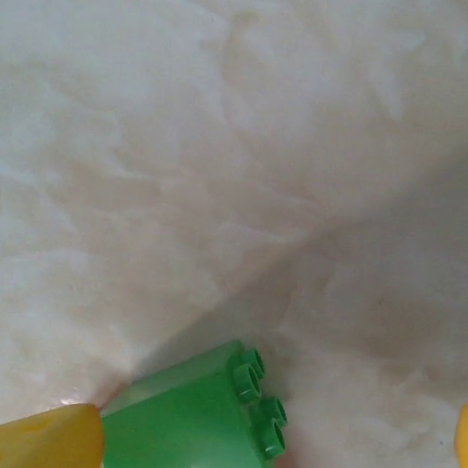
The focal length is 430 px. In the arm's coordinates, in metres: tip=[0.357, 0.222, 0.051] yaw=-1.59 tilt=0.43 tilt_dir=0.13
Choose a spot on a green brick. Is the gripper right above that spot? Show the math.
Green brick: at (194, 433)
Where the gripper would land: (287, 373)
Offset right in the image ~ -0.021 m
Offset up in the image ~ -0.006 m
Image right, in the arm's axes = (cos(yaw), sin(yaw)) = (cos(-1.59), sin(-1.59)) = (-0.019, -1.000)
Image up, in the arm's axes = (-sin(yaw), cos(yaw)) = (1.000, -0.019)
Move = offset right * image right + offset up * image up = -0.021 * (-0.019, -1.000) + (-0.006) * (1.000, -0.019) = (-0.006, 0.021) m
Target = tip + move = (0.357, 0.222) + (-0.006, 0.021) = (0.351, 0.243) m
Length of the move = sqrt((-0.006)**2 + 0.021**2) = 0.022 m
Lined up (within 0.02 m)? 0.022 >= 0.02, so no
